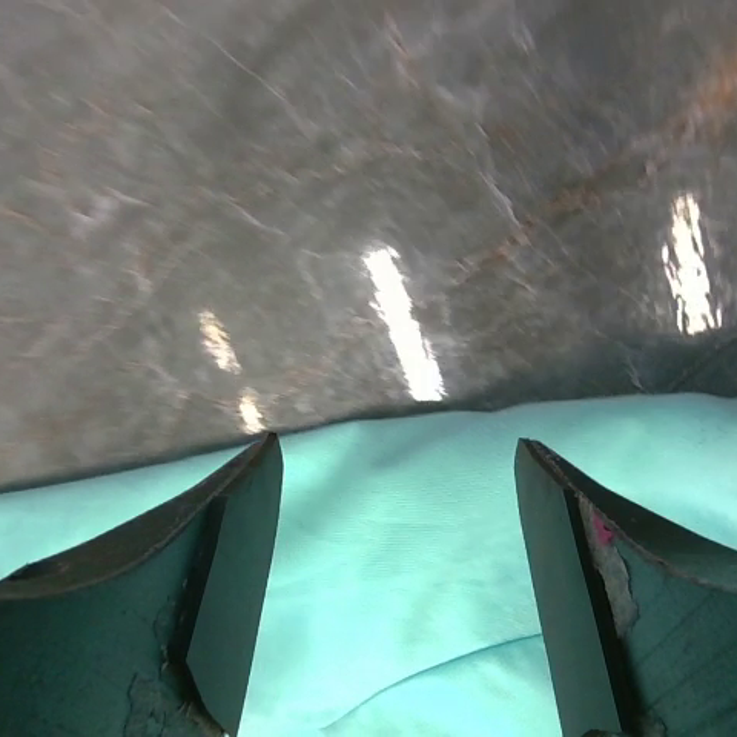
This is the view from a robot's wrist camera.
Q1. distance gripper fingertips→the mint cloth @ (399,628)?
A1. Roughly 10.2 cm

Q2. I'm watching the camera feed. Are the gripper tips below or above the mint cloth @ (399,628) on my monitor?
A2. Above

